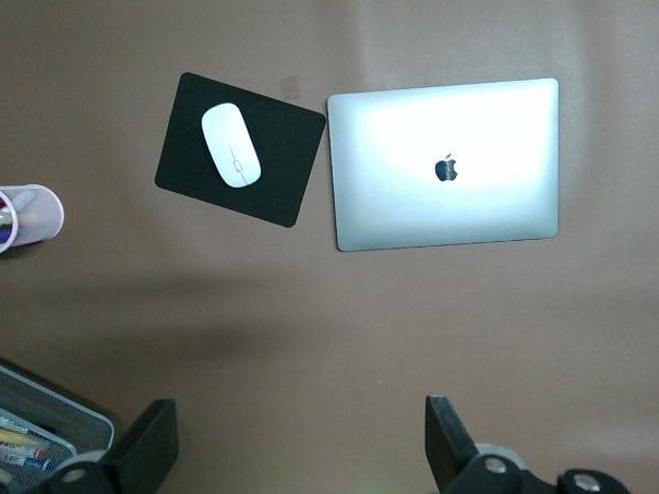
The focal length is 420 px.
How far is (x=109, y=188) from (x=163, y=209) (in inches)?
3.27

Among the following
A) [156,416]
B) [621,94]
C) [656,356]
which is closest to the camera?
[156,416]

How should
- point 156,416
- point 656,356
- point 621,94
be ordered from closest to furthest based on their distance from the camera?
point 156,416 < point 621,94 < point 656,356

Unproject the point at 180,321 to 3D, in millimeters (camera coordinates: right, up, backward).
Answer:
(-221, -110, -626)

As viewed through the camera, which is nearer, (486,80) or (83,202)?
(486,80)

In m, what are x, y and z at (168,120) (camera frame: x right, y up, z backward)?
(-0.223, 0.176, -0.584)

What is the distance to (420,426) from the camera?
0.63 m

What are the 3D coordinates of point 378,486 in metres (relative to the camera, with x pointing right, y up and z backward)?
(0.075, -0.372, -0.651)

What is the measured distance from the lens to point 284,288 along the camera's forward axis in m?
0.61

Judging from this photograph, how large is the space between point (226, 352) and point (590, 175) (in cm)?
57.3

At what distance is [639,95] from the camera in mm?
552

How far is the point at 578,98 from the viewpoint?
1.824 ft

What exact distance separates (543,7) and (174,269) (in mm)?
615

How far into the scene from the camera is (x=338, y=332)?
2.029 feet

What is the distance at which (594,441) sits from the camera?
2.049ft

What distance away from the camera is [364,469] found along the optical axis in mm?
648

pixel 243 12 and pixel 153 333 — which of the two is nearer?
pixel 243 12

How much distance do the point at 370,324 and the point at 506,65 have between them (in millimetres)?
397

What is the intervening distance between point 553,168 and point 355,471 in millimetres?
530

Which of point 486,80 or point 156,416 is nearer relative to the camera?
point 156,416

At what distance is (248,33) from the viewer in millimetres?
562

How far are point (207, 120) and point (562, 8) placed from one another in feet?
1.59

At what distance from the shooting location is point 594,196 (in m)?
0.57
